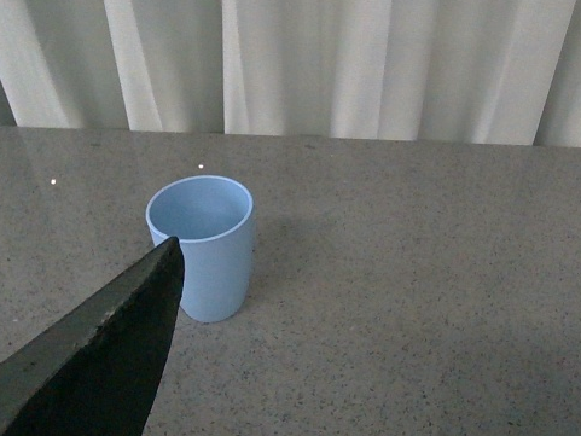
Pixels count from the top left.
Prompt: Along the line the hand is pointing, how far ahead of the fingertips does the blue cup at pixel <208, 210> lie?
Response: around 0.259 m

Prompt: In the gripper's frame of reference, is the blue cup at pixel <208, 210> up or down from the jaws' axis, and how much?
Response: 0.181 m down

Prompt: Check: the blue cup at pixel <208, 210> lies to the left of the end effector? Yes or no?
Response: yes

